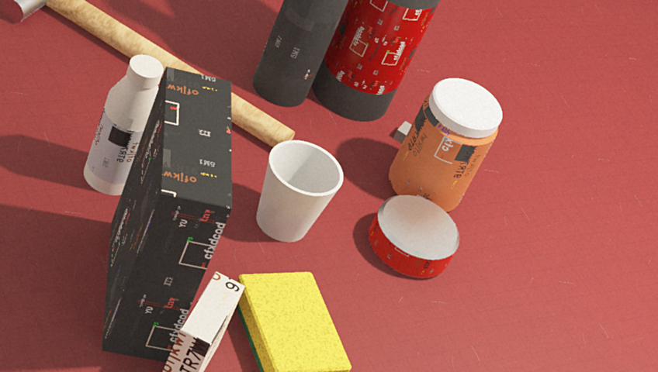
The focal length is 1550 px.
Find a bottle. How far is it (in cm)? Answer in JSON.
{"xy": [122, 125], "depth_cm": 138.3}
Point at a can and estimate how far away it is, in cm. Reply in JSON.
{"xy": [413, 236], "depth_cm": 148.7}
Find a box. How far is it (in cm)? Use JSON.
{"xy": [169, 215], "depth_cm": 119.7}
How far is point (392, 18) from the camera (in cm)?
155.0
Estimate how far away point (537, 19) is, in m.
1.904
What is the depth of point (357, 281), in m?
1.468
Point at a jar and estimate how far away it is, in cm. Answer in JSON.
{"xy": [446, 142], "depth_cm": 150.7}
